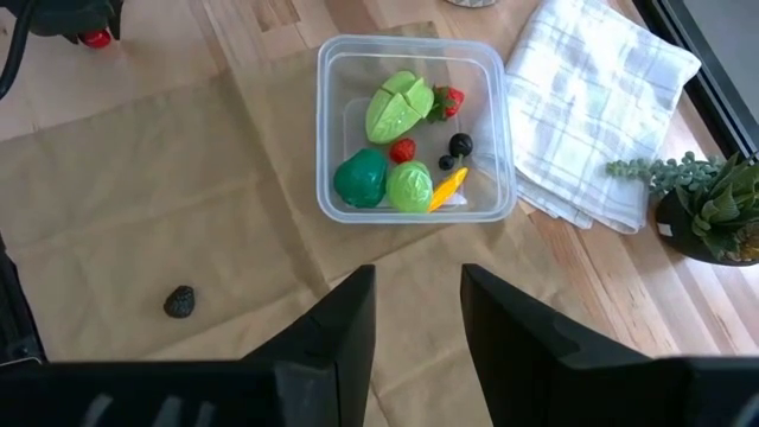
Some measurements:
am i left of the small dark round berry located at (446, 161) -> yep
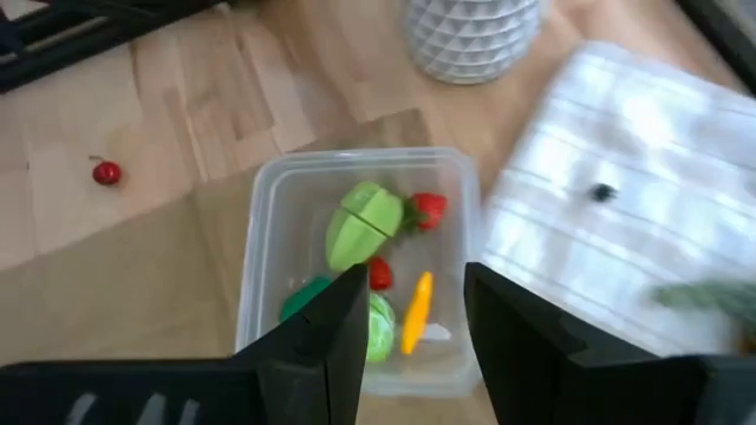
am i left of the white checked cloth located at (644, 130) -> yep
